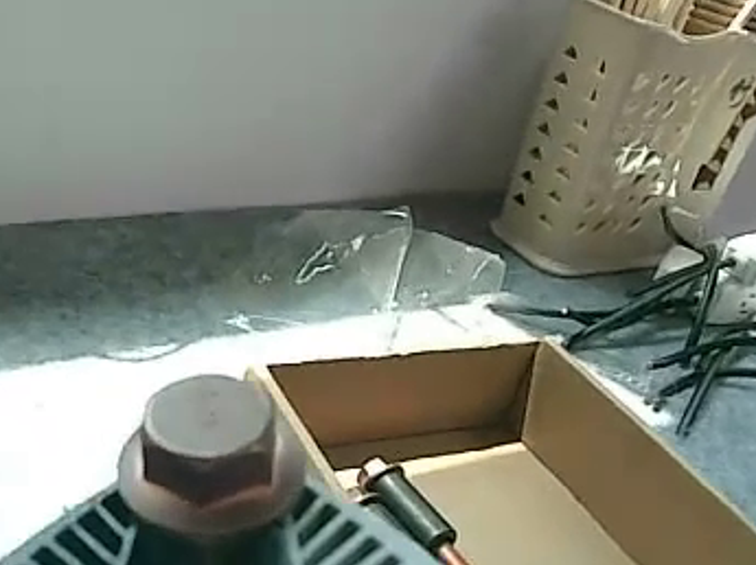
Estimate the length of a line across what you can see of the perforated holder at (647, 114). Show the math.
True span: about 15.0 cm
Edge pixels: (588, 273), (683, 35)
Apparent span = sqrt((683 - 588)^2 + (273 - 35)^2) = 256 px
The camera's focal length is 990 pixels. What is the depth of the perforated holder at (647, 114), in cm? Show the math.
Depth = focal length * true span / apparent span = 990 * 15.0 / 256 = 58.0 cm
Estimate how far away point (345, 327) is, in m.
0.522
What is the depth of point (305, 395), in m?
0.397
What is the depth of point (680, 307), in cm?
59.9
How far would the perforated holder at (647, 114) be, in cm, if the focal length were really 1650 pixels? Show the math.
Depth = focal length * true span / apparent span = 1650 * 15.0 / 256 = 96.7 cm
